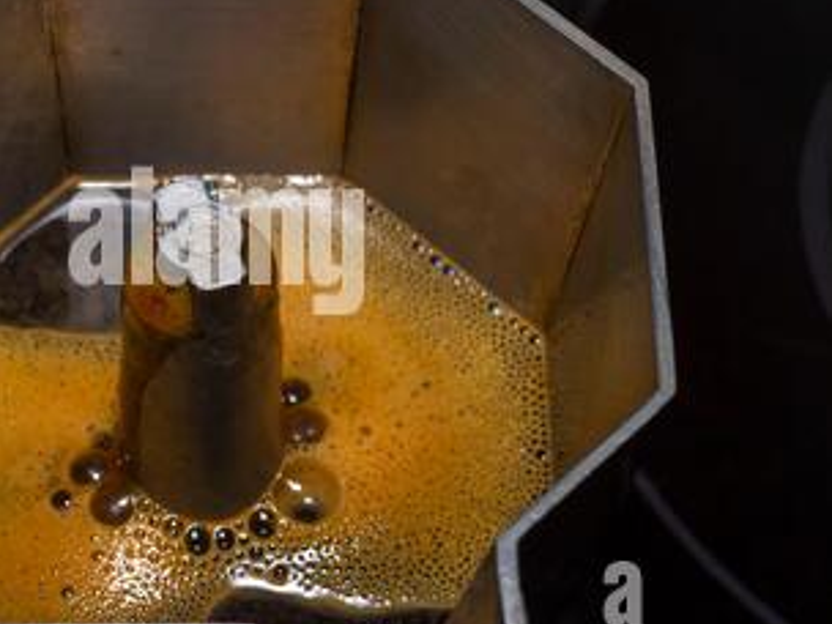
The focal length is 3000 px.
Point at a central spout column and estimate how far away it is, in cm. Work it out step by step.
Location: (203, 381)
Edge pixels: (203, 209), (203, 518)
Size in the image = 518 - 209 = 309 px
Actual size ≈ 3.3 cm
Depth = focal length * actual size / size in the image = 3000 * 3.3 / 309 = 32.0 cm
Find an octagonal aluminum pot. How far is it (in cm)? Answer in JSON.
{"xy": [190, 97], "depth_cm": 35.5}
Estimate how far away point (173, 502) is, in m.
0.333
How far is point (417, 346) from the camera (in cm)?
34.8
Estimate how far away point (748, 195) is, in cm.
35.6
